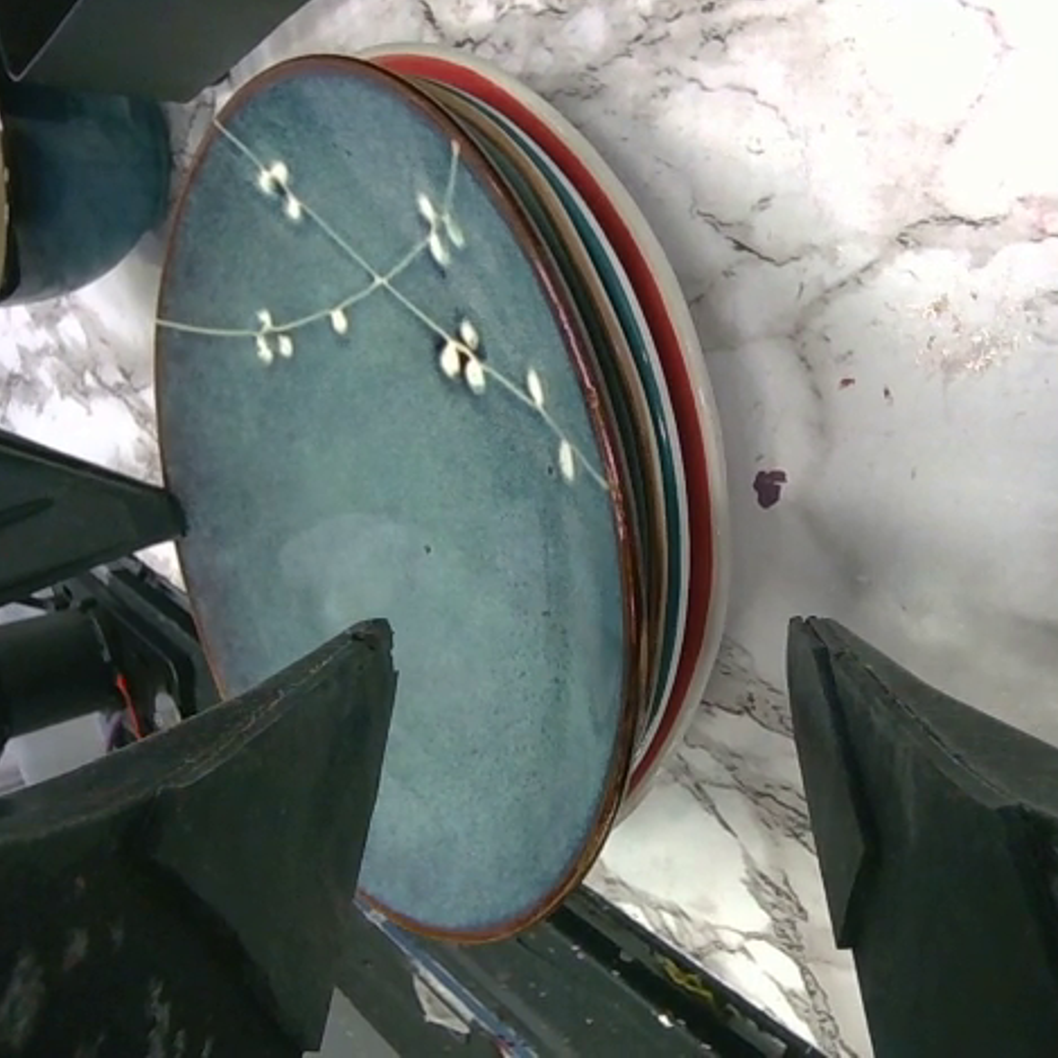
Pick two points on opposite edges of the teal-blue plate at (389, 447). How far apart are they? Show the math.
Real size ≈ 20.2 cm
Edges: (316, 57), (483, 940)
Size in the image = √((483 − 316)² + (940 − 57)²) = 899 px
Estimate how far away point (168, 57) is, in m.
0.264
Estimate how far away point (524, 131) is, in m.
0.177
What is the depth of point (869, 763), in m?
0.101
